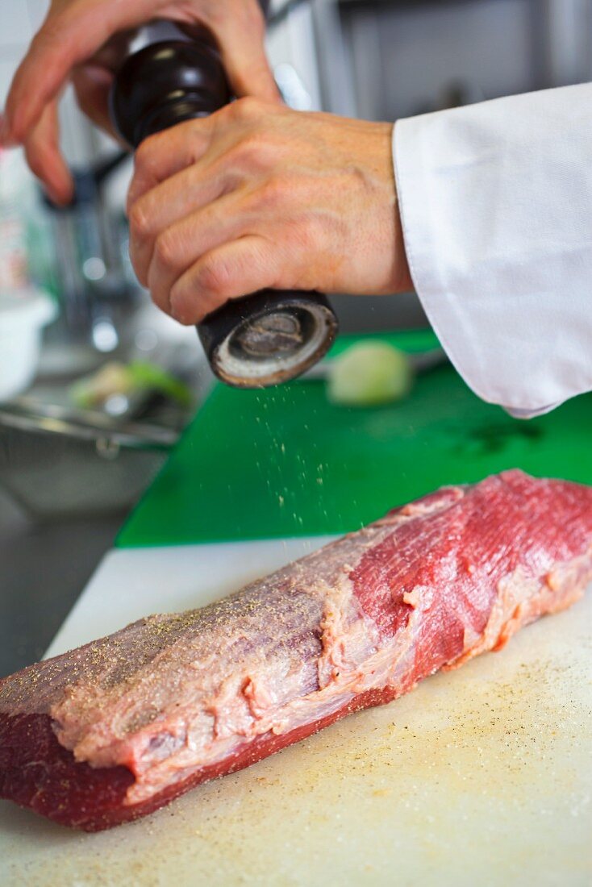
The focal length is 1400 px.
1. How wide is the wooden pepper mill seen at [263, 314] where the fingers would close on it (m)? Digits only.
0.060
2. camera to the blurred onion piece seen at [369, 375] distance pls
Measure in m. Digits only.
0.940
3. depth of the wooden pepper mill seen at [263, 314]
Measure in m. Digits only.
0.651
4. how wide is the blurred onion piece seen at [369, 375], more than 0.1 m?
No
